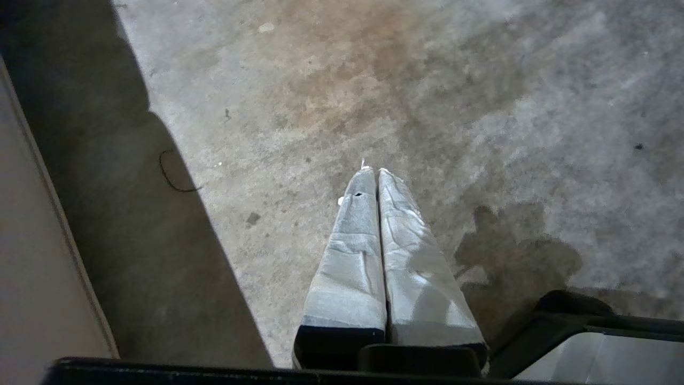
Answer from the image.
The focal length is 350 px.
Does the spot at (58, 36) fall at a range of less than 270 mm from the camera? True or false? false
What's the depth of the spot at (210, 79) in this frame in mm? 612
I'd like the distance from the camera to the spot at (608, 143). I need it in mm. 591
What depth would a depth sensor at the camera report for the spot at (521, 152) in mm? 593
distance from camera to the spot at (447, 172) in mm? 593
